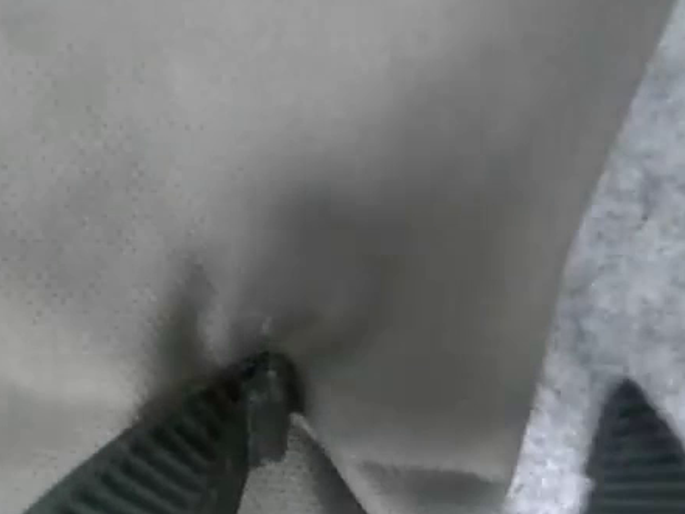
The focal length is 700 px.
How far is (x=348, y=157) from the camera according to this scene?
0.116 metres

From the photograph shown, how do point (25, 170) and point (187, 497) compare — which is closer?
point (187, 497)

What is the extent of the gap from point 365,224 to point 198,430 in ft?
0.143

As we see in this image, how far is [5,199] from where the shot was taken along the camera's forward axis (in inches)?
4.65

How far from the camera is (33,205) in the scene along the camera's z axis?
0.390 feet

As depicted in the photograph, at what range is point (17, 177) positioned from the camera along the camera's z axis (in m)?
0.117

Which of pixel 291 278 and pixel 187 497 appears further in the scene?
pixel 291 278

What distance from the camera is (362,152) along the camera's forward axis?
0.379ft

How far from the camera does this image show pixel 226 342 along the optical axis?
129 millimetres

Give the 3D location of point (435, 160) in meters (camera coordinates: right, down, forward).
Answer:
(0.015, -0.016, 0.116)

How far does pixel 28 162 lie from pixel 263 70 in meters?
0.043

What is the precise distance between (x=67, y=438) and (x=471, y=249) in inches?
3.30

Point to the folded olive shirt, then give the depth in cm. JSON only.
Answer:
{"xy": [199, 115], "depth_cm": 11.4}

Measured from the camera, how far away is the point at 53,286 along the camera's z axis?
0.123m

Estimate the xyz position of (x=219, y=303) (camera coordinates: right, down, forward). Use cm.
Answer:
(-2.2, 0.8, 12.6)

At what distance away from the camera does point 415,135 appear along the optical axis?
11.4cm

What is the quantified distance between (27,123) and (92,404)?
5.3 cm

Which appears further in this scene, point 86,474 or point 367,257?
point 367,257
